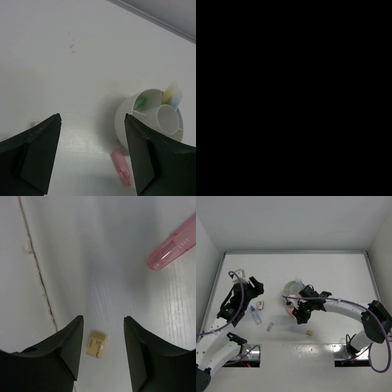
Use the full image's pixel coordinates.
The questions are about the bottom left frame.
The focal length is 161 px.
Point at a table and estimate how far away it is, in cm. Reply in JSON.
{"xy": [103, 317], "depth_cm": 23.2}
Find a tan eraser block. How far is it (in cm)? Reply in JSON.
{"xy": [96, 344], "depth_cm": 23.5}
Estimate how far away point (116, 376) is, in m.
0.25
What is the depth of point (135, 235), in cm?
19.5
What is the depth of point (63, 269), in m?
0.23
